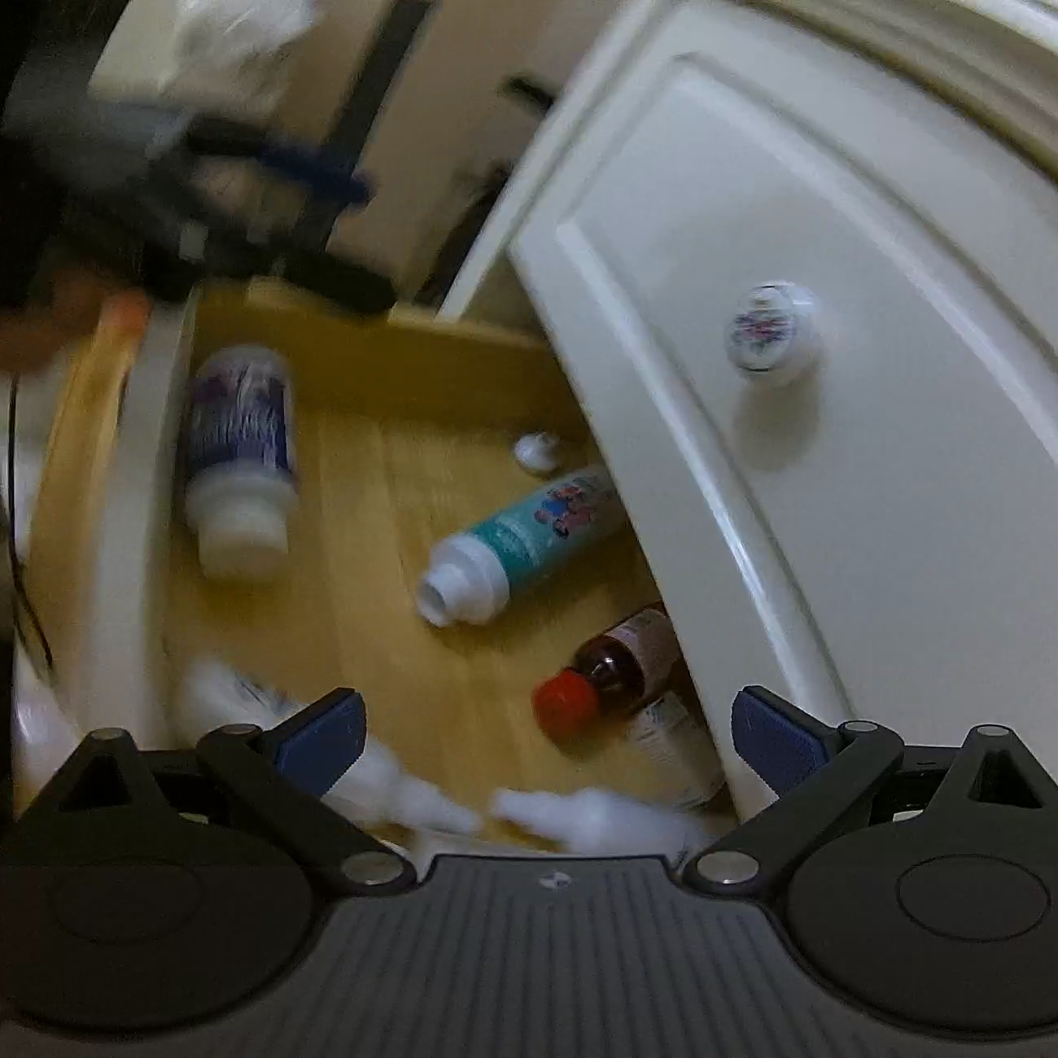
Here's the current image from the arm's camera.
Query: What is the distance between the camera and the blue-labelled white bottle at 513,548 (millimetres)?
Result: 308 mm
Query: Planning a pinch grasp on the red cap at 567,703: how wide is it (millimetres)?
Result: 34 mm
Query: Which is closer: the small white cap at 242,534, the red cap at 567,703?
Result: the small white cap
